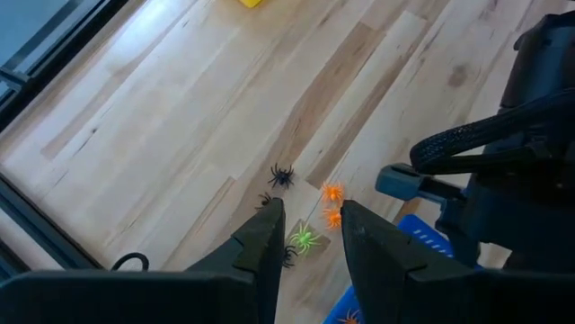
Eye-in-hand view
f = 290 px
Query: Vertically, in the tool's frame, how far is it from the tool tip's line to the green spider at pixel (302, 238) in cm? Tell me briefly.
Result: 13.6 cm down relative to the gripper axis.
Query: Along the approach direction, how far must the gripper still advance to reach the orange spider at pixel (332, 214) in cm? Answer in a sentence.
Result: The orange spider at pixel (332, 214) is 20.0 cm ahead.
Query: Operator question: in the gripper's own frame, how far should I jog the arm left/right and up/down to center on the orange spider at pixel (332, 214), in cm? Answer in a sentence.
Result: To center the orange spider at pixel (332, 214) on the tool axis, the gripper moves 3.9 cm right and 11.4 cm down.
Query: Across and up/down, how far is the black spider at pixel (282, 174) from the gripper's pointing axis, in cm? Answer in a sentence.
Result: The alignment correction needed for the black spider at pixel (282, 174) in the gripper's frame is 1.9 cm left and 7.7 cm down.
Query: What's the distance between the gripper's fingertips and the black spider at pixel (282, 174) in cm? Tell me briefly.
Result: About 24.4 cm.
